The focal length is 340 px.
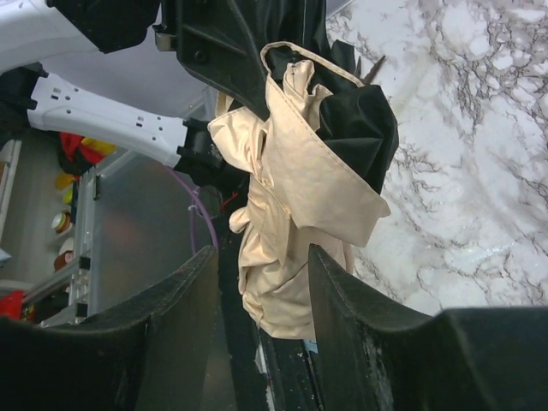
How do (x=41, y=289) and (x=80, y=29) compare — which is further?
(x=41, y=289)

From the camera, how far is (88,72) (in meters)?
0.688

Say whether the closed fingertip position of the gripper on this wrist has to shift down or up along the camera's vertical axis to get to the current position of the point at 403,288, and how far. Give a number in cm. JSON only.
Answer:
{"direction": "down", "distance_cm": 8.0}

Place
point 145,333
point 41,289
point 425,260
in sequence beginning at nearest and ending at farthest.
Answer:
point 145,333 < point 425,260 < point 41,289

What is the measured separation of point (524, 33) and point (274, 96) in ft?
1.553

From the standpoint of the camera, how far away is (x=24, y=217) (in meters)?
2.187

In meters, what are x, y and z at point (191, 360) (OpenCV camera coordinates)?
(-0.023, 0.042, 0.091)

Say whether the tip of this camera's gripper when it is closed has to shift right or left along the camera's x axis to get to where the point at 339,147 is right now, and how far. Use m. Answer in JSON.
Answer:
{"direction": "right", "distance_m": 0.030}

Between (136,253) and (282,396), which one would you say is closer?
(282,396)

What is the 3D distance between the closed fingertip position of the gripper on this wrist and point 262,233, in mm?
27

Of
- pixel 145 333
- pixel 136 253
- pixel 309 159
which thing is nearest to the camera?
pixel 145 333

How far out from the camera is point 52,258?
220.9 centimetres

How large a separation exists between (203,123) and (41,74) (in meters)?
0.215

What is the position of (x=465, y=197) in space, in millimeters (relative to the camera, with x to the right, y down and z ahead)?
(231, -12, 407)

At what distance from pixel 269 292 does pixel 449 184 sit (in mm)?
336

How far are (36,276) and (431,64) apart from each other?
2401 mm

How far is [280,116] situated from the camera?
0.135m

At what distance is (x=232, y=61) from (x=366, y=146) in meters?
0.099

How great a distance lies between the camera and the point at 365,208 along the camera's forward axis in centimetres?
14.1

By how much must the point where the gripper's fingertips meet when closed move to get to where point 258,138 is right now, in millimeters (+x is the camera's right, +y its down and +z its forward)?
(-3, -55, 23)

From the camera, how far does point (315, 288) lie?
0.334 ft

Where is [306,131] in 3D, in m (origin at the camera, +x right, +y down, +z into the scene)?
(0.012, -0.029, 0.130)

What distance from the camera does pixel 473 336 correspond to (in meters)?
0.032

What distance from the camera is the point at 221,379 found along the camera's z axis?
0.507 m

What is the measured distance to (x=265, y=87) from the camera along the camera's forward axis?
159mm

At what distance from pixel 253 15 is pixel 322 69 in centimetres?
4.7

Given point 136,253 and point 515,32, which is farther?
point 136,253
